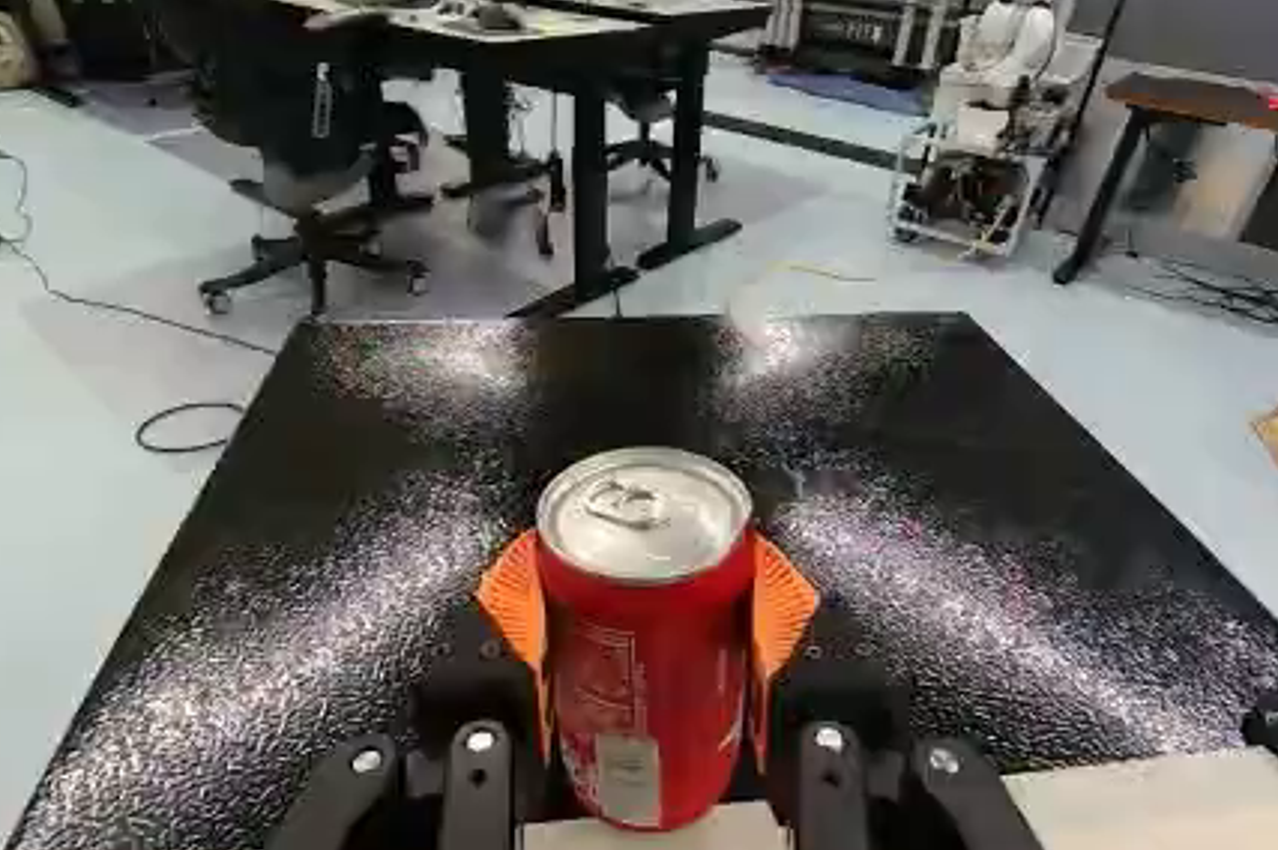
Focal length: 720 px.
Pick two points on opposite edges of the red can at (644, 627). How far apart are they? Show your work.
Physical size: about 10.9 cm
Edges: (644, 450), (644, 827)
Size in the image = 827 - 450 = 377 px
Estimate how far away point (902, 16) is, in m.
4.864
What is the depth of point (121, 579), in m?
1.279
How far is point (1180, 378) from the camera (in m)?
2.133
